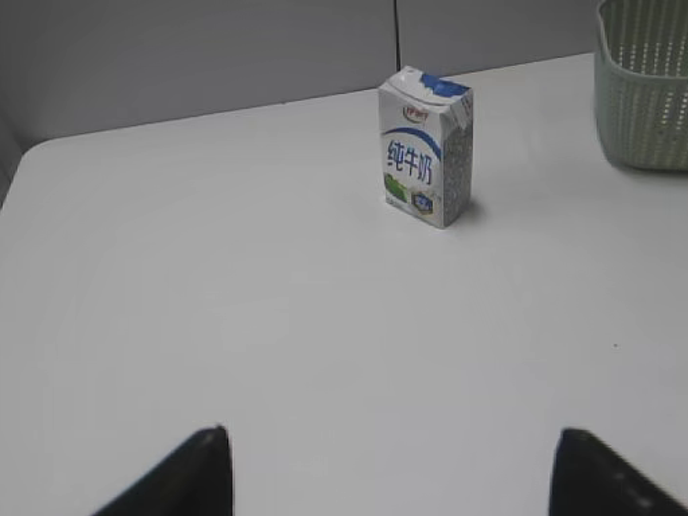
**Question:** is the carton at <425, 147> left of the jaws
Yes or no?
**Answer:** no

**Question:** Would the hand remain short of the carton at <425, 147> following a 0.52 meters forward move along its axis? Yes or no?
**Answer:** no

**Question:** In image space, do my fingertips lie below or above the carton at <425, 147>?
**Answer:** below

